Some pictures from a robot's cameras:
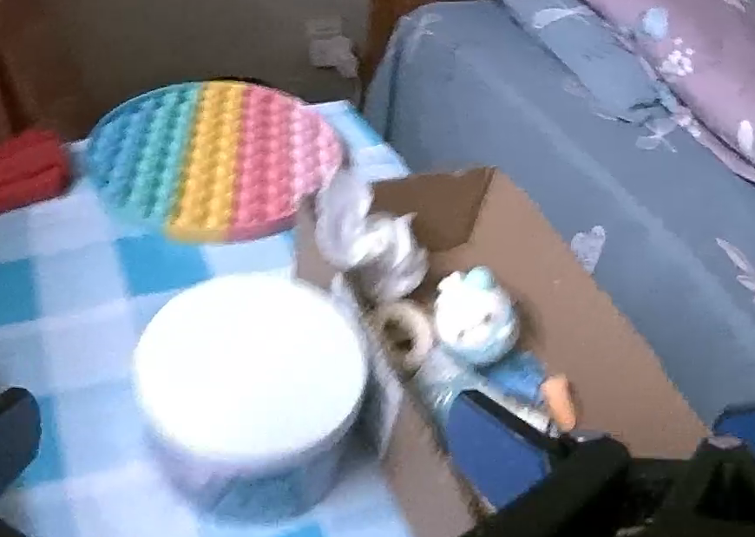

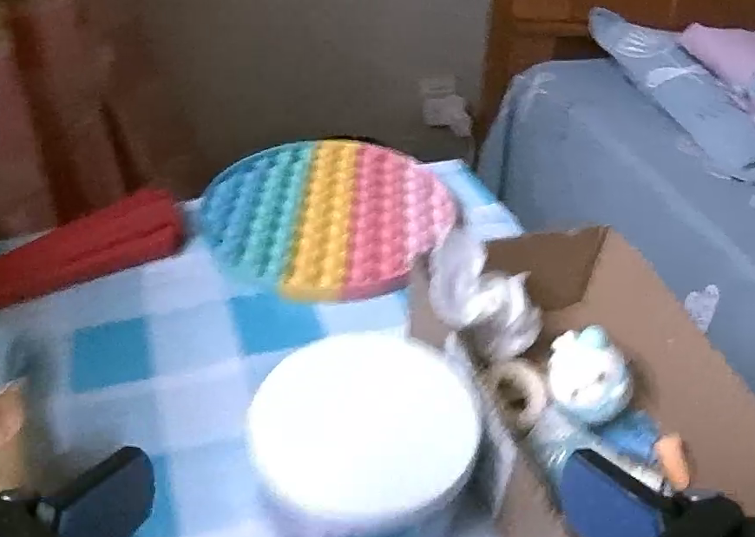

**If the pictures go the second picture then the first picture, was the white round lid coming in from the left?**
No.

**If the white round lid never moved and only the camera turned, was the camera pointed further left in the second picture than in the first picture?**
Yes.

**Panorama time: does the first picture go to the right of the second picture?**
Yes.

